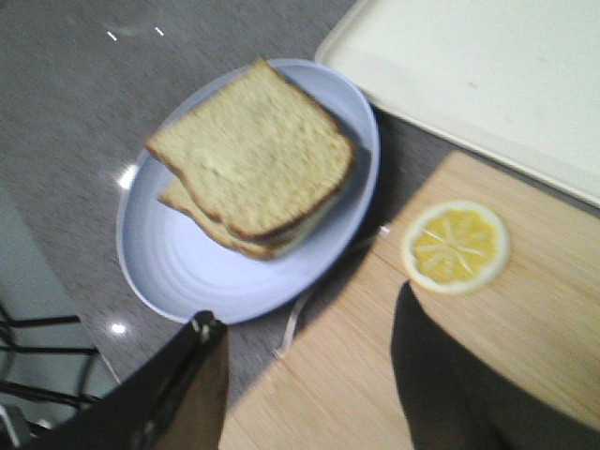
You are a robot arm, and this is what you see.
Tell me the x, y and z of the lemon as seen from the camera, in mm, with x right, y up, z backward.

91, -18, -266

